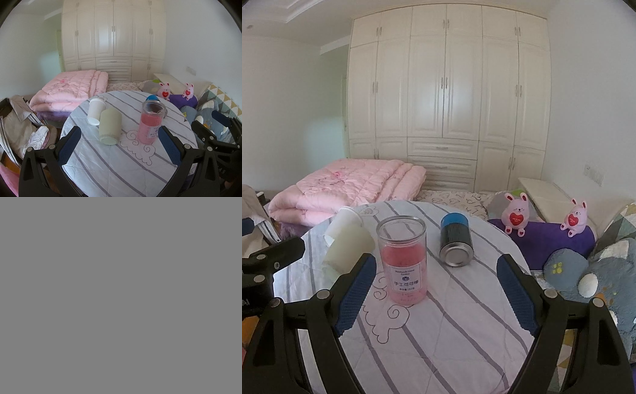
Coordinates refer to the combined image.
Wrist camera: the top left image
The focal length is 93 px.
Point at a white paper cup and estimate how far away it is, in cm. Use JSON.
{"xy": [96, 111], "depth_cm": 33.3}
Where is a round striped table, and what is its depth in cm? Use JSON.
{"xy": [121, 166], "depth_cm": 20.8}
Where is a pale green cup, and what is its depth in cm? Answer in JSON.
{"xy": [110, 126], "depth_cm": 26.5}
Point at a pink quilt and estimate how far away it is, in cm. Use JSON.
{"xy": [71, 90], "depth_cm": 89.8}
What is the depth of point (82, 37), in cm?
153.9
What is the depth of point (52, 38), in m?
1.943
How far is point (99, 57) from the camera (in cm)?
181.0
